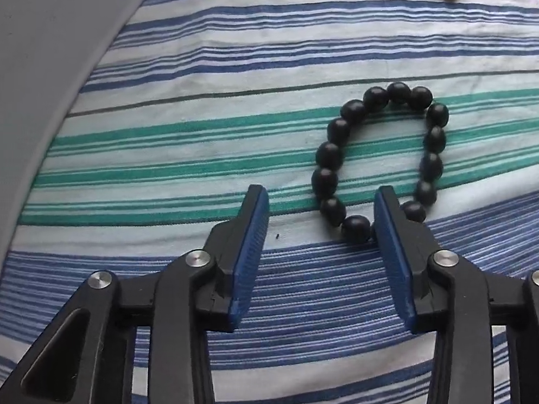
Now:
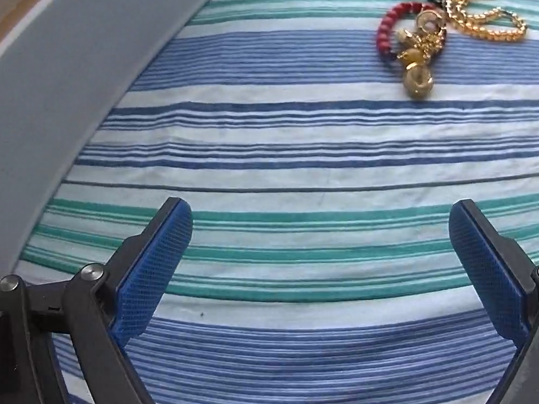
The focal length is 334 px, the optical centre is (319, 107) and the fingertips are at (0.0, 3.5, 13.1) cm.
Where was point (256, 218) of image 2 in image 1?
[321, 114]
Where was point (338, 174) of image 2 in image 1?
[396, 65]
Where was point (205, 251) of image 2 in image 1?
[269, 160]
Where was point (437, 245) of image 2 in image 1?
[499, 129]
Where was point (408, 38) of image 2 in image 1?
out of view
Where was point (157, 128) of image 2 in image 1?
[185, 36]
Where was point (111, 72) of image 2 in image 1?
out of view
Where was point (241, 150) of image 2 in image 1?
[289, 48]
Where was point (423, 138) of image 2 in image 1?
[463, 33]
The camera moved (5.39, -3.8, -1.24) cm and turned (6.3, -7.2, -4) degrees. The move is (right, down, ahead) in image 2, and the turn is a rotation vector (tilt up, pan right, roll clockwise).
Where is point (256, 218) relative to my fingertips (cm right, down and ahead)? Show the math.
Same point in image 1: (321, 114)
Lens distortion: small
Without the rotation = (321, 114) rotated by (-6.3, 7.2, 4) degrees = (362, 153)
Parallax in x = 362 - 256 = 106 px
Pixels from centre = 362 - 319 = 43 px
Depth = (focal length * move right - pixels from centre * move ahead) / parallax = (334 * 5.39 - 43 * (-1.24)) / 106 = (1800.26 - (-53.32)) / 106 = 1853.58 / 106 = 17.5 cm
Right of the camera ~ -3.5 cm
Down from the camera ~ 6.2 cm
From the fingertips = (right, down, depth) - fingertips = (-3.5, 6.2, 17.5) - (0.0, 3.5, 13.1) = (-3.5, 2.7, 4.4) cm
Between the fingers? no
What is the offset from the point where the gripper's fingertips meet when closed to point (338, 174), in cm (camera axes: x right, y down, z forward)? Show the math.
Same point in image 1: (396, 65)
Lens distortion: small
Without the rotation = (396, 65) rotated by (-6.3, 7.2, 4) degrees = (443, 108)
Parallax in x = 443 - 338 = 105 px
Pixels from centre = 443 - 319 = 124 px
Depth = (focal length * move right - pixels from centre * move ahead) / parallax = (334 * 5.39 - 124 * (-1.24)) / 105 = (1800.26 - (-153.76)) / 105 = 1954.02 / 105 = 18.6 cm
Right of the camera = (x - centre x) * depth / focal length = (338 - 319) * 18.6 / 334 = 1.1 cm
Down from the camera = (y - centre y) * depth / focal length = (174 - 107) * 18.6 / 334 = 3.7 cm
From the fingertips = (right, down, depth) - fingertips = (1.1, 3.7, 18.6) - (0.0, 3.5, 13.1) = (1.1, 0.2, 5.5) cm
Between the fingers? no
